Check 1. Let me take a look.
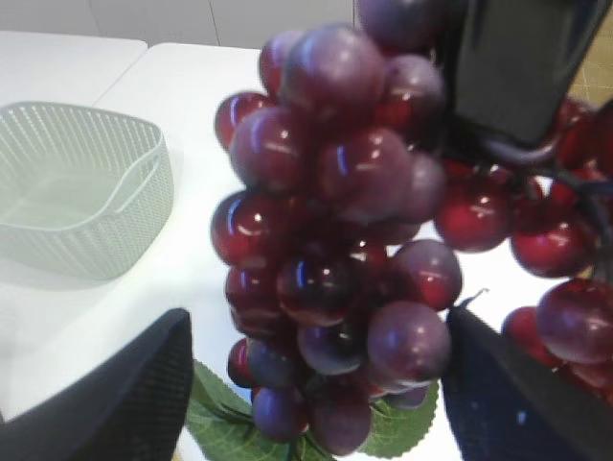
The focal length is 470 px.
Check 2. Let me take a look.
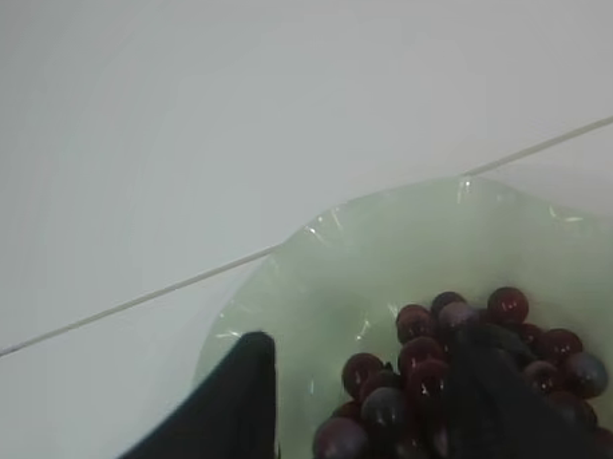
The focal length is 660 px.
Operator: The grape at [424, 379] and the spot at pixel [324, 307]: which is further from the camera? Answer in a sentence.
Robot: The more distant is the spot at pixel [324, 307].
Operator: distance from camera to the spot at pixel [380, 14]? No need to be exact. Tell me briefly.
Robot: Close to 0.49 m.
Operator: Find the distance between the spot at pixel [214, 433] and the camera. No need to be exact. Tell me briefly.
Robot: Around 0.09 m.
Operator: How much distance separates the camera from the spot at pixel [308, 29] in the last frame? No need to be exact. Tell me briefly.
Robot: Approximately 0.51 m.
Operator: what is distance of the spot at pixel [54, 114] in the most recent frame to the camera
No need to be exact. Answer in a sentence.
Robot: It's 0.59 m away.
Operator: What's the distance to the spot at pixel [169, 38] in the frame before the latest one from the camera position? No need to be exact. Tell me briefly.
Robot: About 1.40 m from the camera.
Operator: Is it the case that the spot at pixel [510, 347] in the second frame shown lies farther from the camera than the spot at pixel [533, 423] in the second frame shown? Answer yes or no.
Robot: Yes.
